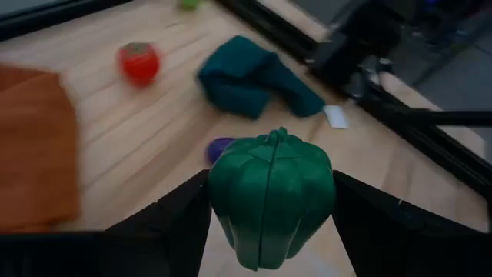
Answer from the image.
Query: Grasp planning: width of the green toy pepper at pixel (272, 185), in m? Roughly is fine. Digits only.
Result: 0.04
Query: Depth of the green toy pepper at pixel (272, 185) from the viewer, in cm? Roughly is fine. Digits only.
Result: 8
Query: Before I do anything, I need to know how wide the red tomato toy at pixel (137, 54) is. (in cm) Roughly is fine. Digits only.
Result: 5
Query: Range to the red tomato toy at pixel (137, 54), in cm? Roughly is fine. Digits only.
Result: 31
